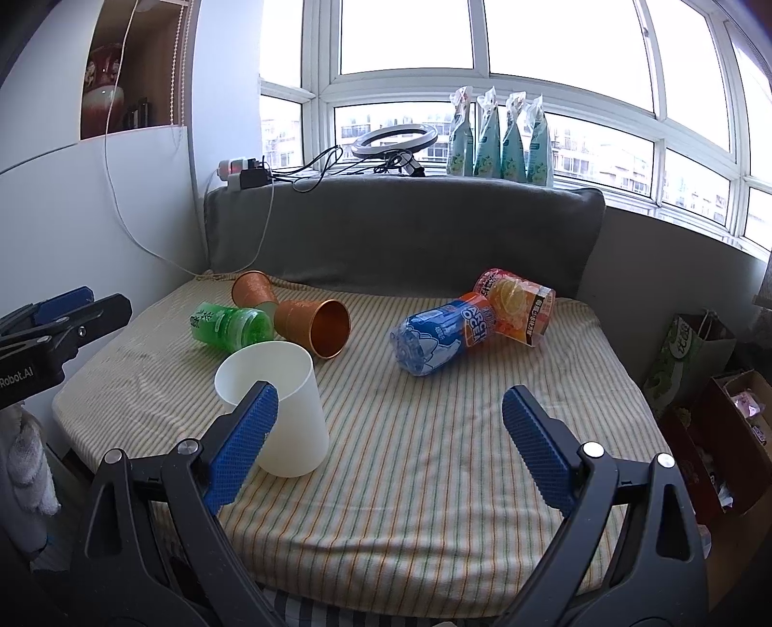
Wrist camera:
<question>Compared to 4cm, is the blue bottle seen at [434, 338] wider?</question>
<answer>Yes</answer>
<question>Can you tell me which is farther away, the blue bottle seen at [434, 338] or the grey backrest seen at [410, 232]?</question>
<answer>The grey backrest</answer>
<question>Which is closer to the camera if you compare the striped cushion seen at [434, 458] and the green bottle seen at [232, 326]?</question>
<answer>The striped cushion</answer>
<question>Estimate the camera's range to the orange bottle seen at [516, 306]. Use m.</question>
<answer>0.338m</answer>
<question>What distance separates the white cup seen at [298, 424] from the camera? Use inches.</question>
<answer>7.5in</answer>
